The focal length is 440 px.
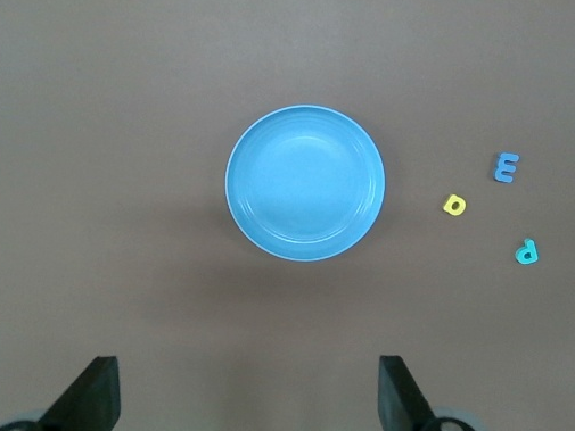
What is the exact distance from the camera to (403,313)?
0.61 meters

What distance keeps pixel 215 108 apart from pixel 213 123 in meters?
0.02

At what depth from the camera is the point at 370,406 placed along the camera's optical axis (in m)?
0.65

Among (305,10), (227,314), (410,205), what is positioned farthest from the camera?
(227,314)

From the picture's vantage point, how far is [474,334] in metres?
0.62

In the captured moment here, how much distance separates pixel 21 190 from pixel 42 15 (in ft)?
0.74

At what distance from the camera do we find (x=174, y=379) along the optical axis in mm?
643

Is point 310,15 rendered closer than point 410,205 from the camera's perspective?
Yes

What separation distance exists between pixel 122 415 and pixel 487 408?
1.757ft

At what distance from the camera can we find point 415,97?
0.55m

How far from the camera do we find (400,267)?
1.967 feet

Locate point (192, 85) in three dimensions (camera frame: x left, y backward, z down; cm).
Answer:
(11.8, -54.3, -16.3)

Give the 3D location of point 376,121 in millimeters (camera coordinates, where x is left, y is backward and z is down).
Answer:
(-111, -553, -119)

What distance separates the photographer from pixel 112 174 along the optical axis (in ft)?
1.87

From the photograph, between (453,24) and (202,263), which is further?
(202,263)

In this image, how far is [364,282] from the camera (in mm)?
605

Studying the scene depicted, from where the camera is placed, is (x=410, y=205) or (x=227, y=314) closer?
(x=410, y=205)

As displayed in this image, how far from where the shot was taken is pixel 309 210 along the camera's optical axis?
22.61 inches

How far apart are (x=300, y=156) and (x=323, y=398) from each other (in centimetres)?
35.4

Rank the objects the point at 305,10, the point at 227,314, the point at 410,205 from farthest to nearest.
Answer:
the point at 227,314, the point at 410,205, the point at 305,10

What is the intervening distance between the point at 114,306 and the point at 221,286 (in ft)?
0.51

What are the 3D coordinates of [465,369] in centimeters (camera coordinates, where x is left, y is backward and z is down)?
(-25.1, -63.5, 21.7)

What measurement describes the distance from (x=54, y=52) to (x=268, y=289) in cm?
41.0
